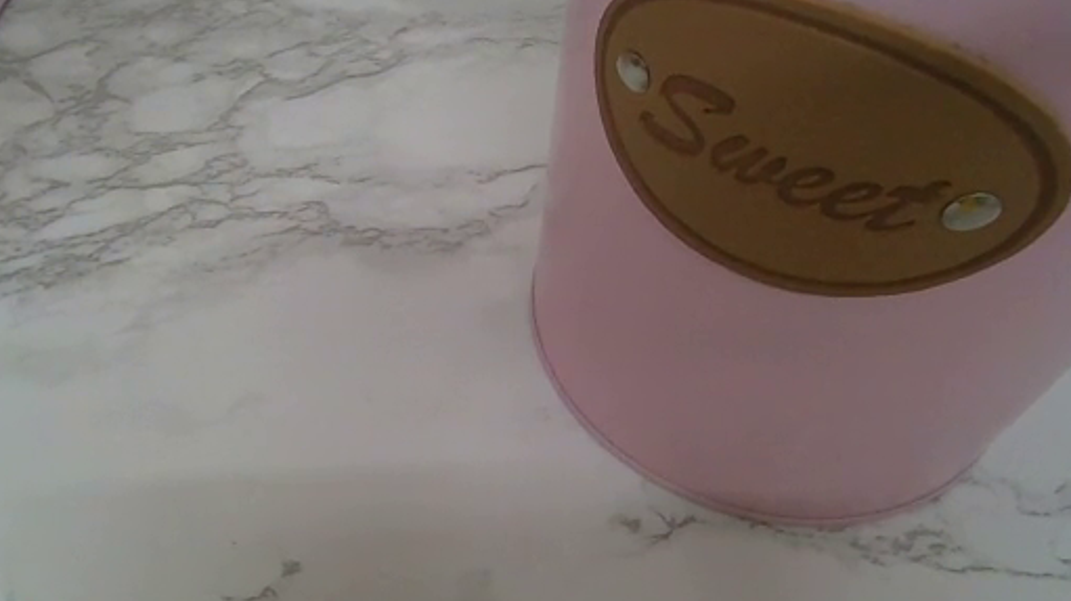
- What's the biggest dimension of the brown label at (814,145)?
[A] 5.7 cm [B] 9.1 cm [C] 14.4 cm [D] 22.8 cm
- [A]
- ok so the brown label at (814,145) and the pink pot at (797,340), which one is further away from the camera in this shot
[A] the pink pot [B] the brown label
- [A]
